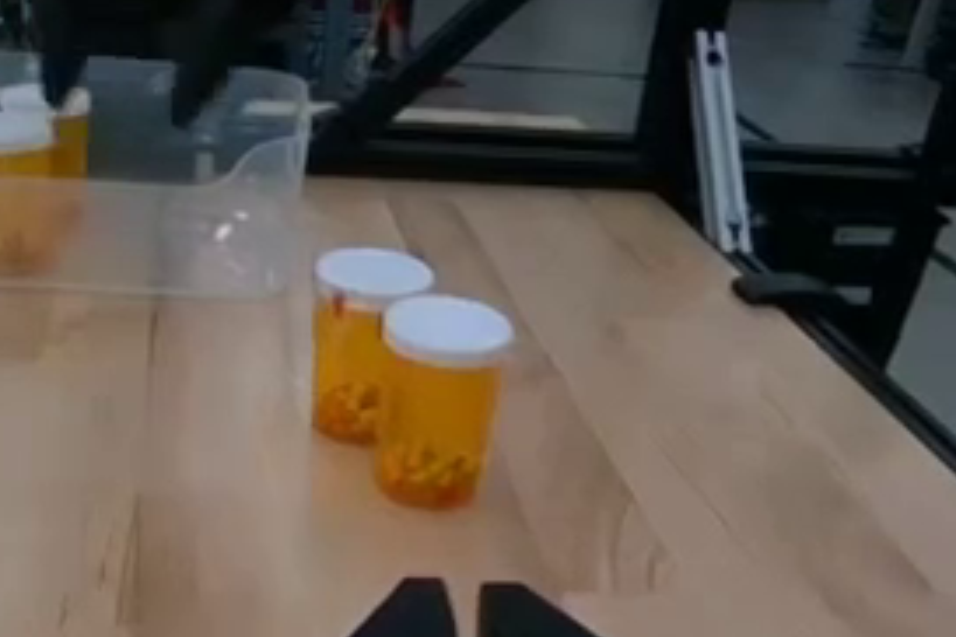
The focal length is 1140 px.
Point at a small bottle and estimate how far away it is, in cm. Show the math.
Position in the image: (449, 337)
Edge pixels: (438, 507), (449, 297)
Size in pixels = √((449 − 438)² + (507 − 297)²) = 210 px
Real size ≈ 7.7 cm
Distance from the camera = focal length × real size ÷ size in pixels = 1140 × 7.7 ÷ 210 = 41.8 cm
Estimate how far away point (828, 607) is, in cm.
39.3
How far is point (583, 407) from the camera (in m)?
0.503
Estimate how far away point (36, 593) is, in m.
0.360
